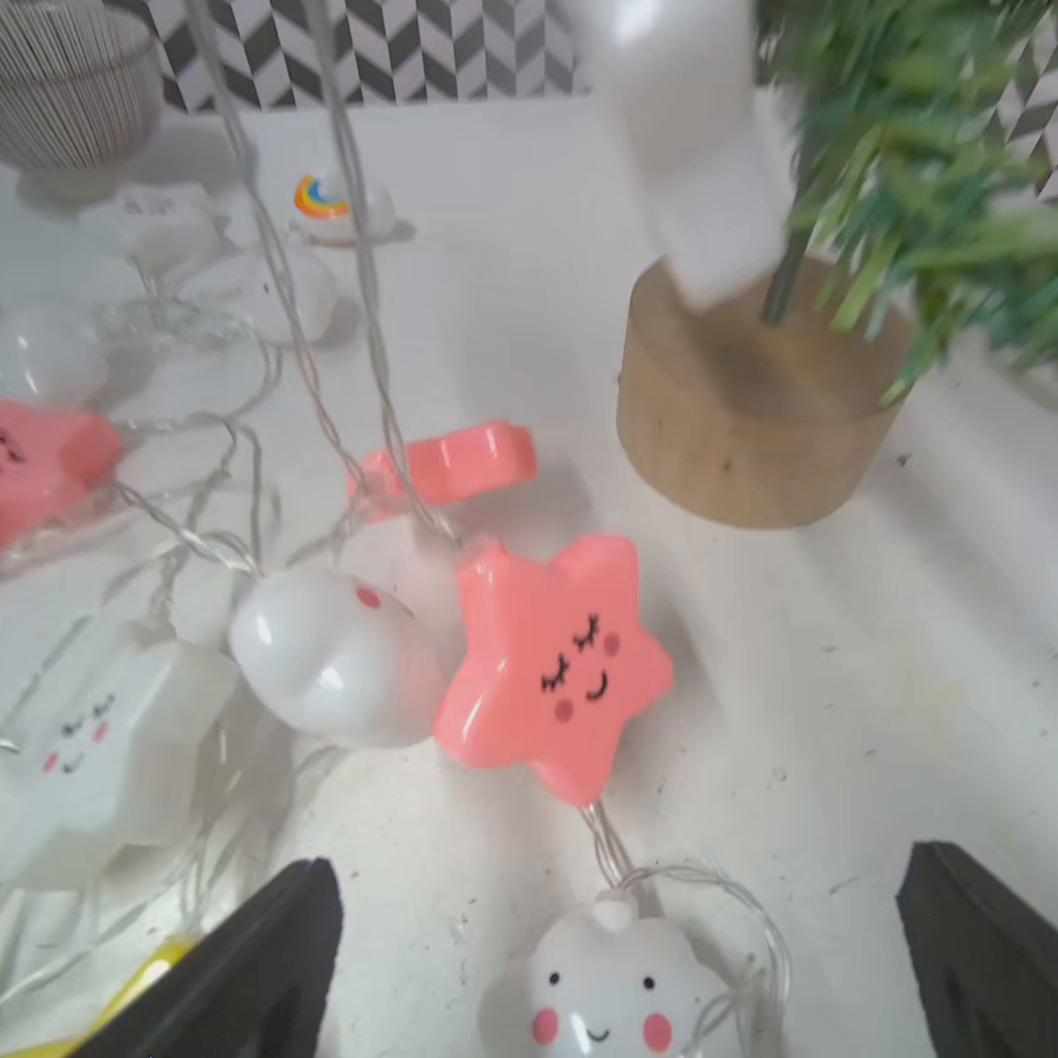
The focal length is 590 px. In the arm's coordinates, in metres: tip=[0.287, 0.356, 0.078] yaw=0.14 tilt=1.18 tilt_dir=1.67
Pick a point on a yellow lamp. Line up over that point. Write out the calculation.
Yellow lamp: pixel (142, 979)
Going straight down, the gripper lands at: (521, 952)
Error right in the picture ≈ -0.051 m
Error up in the picture ≈ -0.015 m
Picture right, in the arm's axes = (cos(yaw), sin(yaw)) = (cos(0.14), sin(0.14)) = (0.990, 0.140)
Picture up, in the arm's axes = (-sin(yaw), cos(yaw)) = (-0.140, 0.990)
Move = error right × picture right + error up × picture up = -0.051 × (0.990, 0.140) + (-0.015) × (-0.140, 0.990) = (-0.048, -0.022) m
New position = tip + move = (0.287, 0.356) + (-0.048, -0.022) = (0.239, 0.334) m
Distance to move = √((-0.048)² + (-0.022)²) = 0.053 m
Lined up to begin with (within 0.02 m)? 0.053 ≥ 0.02, so no
